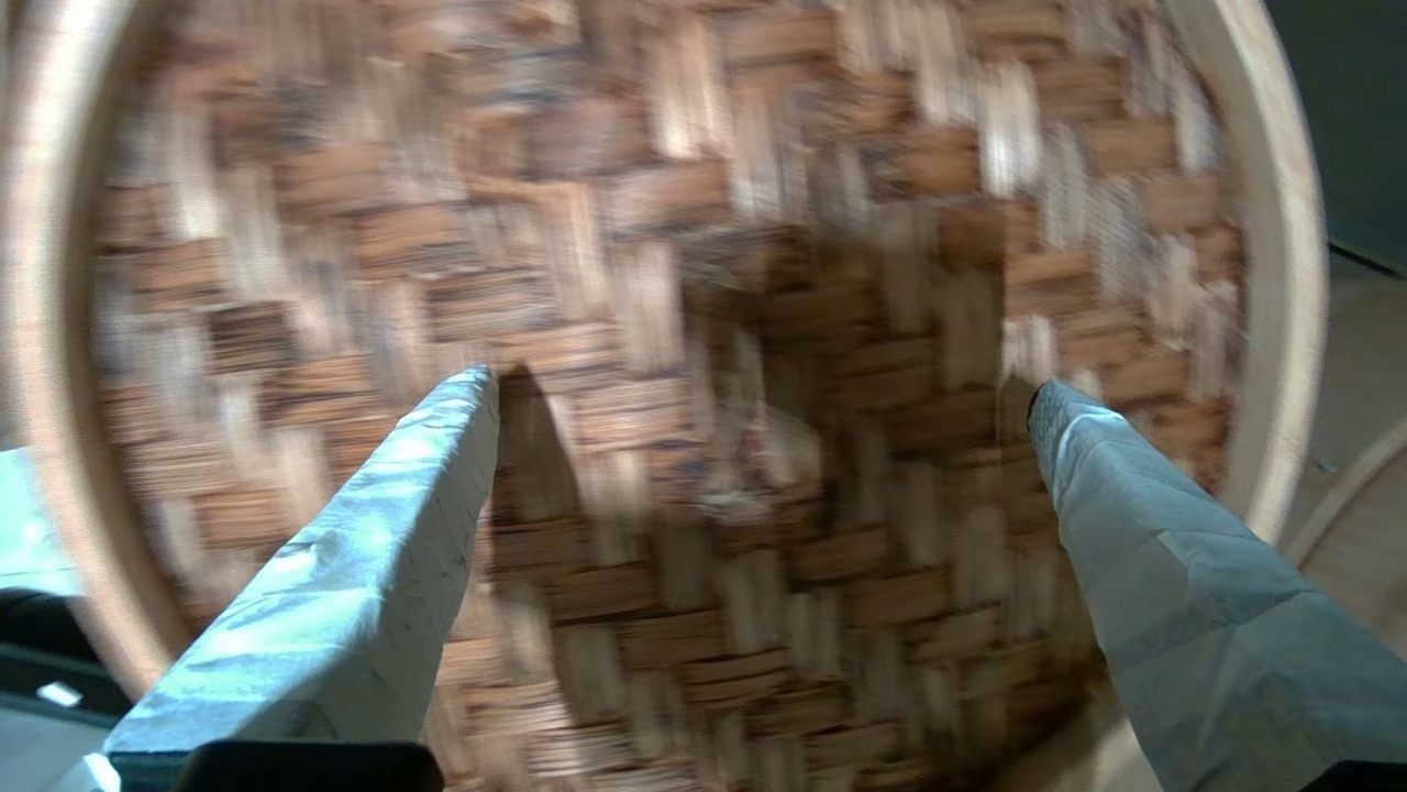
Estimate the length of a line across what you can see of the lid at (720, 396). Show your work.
True span ≈ 24.4 cm
Opposite edges: (101, 396), (1234, 396)
Span in the image = 1234 - 101 = 1133 px
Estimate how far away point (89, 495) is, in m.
0.141
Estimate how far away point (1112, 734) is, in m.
0.162
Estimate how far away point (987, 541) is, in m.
0.154
